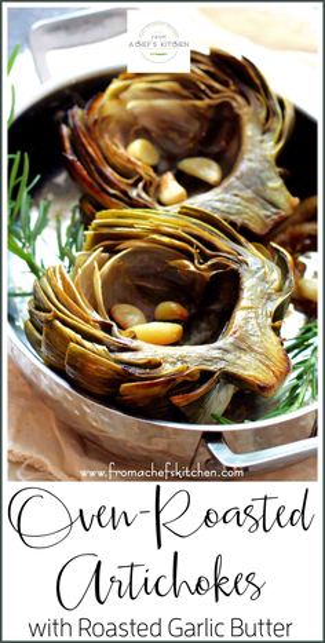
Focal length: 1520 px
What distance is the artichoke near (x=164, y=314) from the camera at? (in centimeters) That's 68.6 cm.
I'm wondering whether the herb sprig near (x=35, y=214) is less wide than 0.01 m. nope
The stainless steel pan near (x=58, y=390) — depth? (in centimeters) Roughly 67.5 cm from the viewpoint.
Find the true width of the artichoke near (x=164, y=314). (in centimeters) Close to 9.1 cm.
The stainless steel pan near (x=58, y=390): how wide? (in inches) It measures about 8.2 in.
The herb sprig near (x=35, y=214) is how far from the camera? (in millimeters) The camera is 738 mm from the herb sprig near (x=35, y=214).
